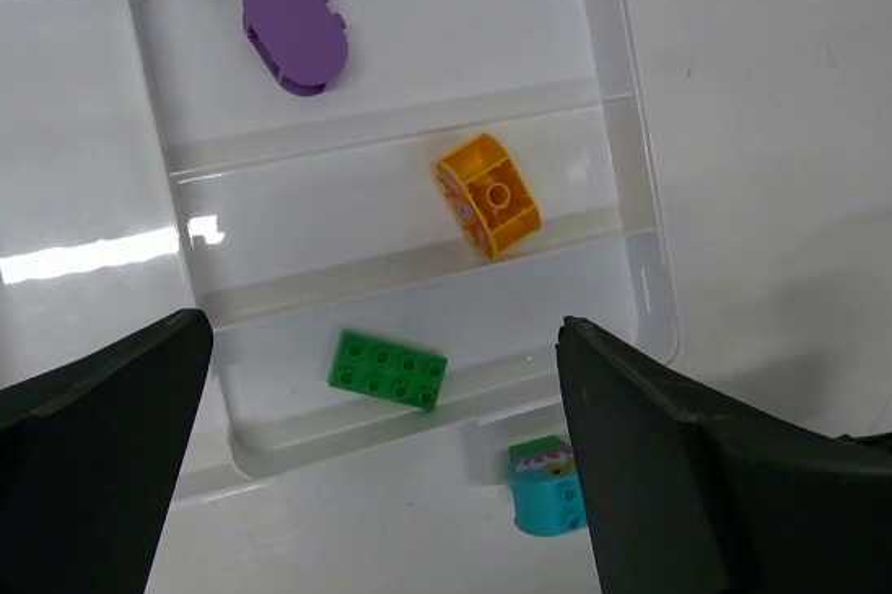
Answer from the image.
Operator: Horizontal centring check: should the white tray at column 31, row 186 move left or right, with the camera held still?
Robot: Right
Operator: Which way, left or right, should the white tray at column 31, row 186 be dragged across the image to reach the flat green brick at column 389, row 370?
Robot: Right
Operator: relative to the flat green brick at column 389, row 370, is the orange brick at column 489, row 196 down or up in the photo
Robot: Up
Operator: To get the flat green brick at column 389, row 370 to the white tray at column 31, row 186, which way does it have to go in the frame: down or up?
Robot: Up
